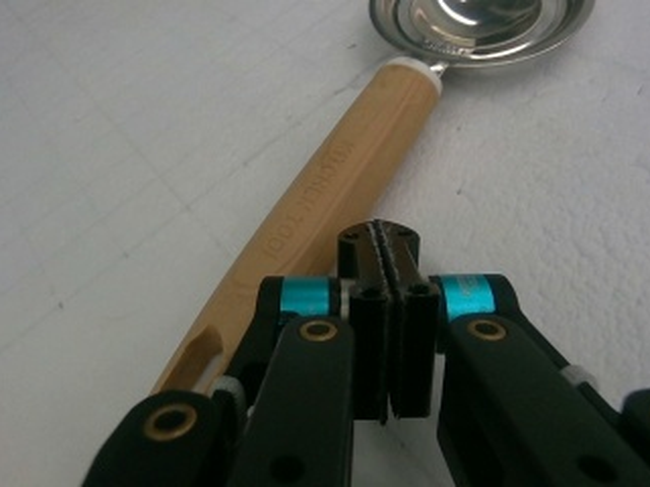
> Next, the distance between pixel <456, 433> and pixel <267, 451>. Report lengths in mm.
Looks like 36 mm.
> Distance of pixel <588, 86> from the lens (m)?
I'd estimate 0.134 m.
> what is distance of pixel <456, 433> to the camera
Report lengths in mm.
I'd estimate 70 mm.
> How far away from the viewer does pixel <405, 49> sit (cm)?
About 15.0 cm.
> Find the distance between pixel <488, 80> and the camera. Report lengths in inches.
The depth is 5.7 in.
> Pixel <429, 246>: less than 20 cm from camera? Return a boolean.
True
